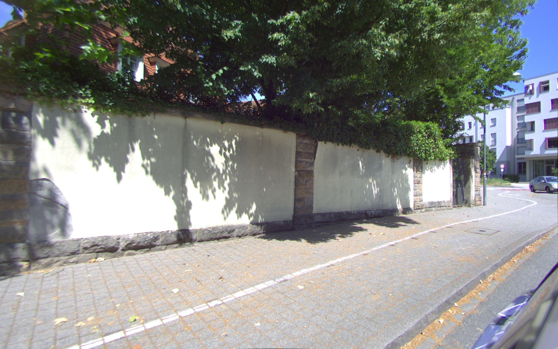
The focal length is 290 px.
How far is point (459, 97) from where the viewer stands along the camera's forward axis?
36.5ft

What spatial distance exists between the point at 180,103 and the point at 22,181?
273 cm

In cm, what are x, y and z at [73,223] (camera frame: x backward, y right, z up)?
(-430, -301, -76)

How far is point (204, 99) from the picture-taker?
19.5 feet

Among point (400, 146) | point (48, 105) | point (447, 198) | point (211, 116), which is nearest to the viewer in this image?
point (48, 105)

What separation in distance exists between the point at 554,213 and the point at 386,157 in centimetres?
732

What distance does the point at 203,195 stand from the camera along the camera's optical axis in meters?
5.55

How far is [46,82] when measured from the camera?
4082mm

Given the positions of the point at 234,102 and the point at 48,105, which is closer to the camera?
the point at 48,105

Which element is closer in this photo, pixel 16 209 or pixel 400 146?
pixel 16 209

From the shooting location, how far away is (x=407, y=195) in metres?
9.81

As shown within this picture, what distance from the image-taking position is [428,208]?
10484mm

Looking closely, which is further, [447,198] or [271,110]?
[447,198]

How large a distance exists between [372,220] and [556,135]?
54.2 metres

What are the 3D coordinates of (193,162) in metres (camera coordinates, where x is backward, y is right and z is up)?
(-5.44, -1.54, 0.16)

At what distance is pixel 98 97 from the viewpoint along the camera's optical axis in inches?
176

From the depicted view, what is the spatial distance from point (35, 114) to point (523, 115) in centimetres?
7145

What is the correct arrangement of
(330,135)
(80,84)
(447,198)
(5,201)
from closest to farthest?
(5,201) < (80,84) < (330,135) < (447,198)

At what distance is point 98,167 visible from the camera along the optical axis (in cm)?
451

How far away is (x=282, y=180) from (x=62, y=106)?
14.0 ft

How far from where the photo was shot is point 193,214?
17.8ft

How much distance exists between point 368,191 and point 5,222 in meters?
7.90

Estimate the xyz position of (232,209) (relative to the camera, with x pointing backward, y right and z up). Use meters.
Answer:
(-5.95, -0.88, -0.76)
